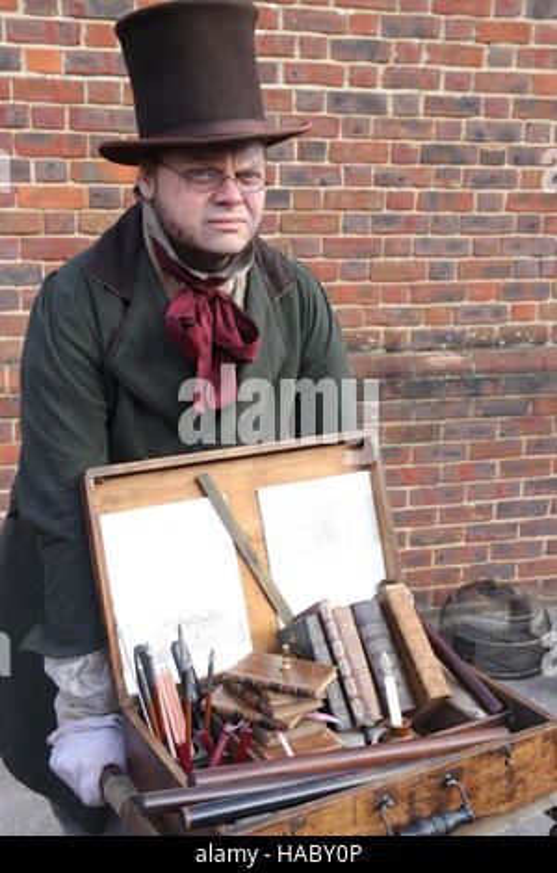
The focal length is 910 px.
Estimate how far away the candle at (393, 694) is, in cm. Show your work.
Edge pixels: (383, 650), (397, 729)
Real size parallel to the image plane ~ 13.9 cm
Size in pixels = sqrt((397 - 383)**2 + (729 - 650)**2) = 80 px
Depth = focal length * real size / size in pixels = 910 * 13.9 / 80 = 158.1 cm
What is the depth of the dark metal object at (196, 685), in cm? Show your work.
Edge pixels: (178, 640), (200, 728)
Real size parallel to the image plane ~ 15.9 cm
Size in pixels = sqrt((200 - 178)**2 + (728 - 640)**2) = 91 px
Depth = focal length * real size / size in pixels = 910 * 15.9 / 91 = 159.0 cm
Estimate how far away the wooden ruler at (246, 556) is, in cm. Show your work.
Edge pixels: (200, 473), (289, 622)
Real size parallel to the image plane ~ 33.7 cm
Size in pixels = sqrt((289 - 200)**2 + (622 - 473)**2) = 174 px
Depth = focal length * real size / size in pixels = 910 * 33.7 / 174 = 176.2 cm
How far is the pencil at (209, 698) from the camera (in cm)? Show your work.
Edge pixels: (212, 649), (205, 734)
Real size parallel to the image plane ~ 14.6 cm
Size in pixels = sqrt((212 - 205)**2 + (734 - 649)**2) = 85 px
Depth = focal length * real size / size in pixels = 910 * 14.6 / 85 = 156.3 cm
